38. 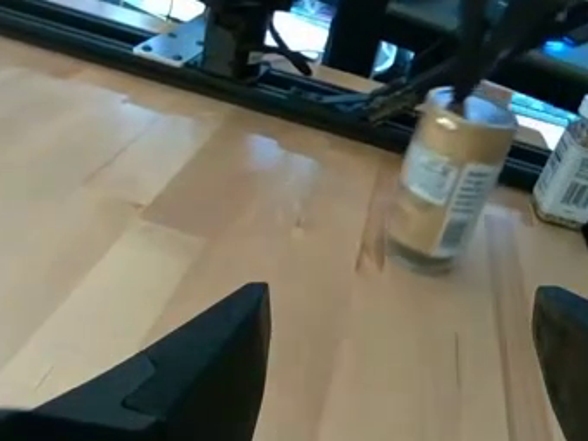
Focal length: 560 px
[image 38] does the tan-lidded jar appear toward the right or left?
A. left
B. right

B. right

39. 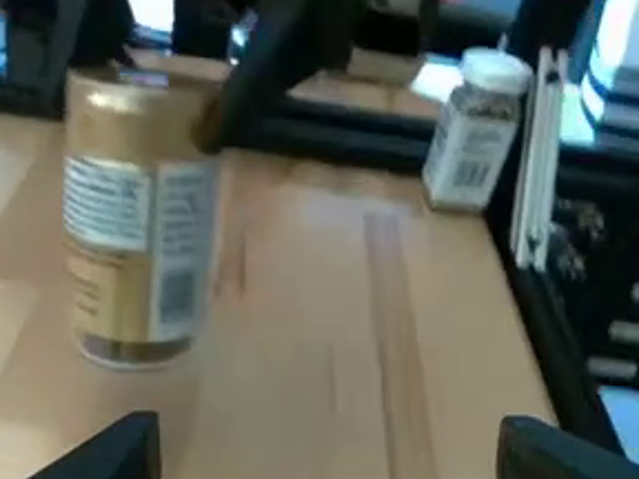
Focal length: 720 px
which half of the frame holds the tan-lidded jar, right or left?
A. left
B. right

A. left

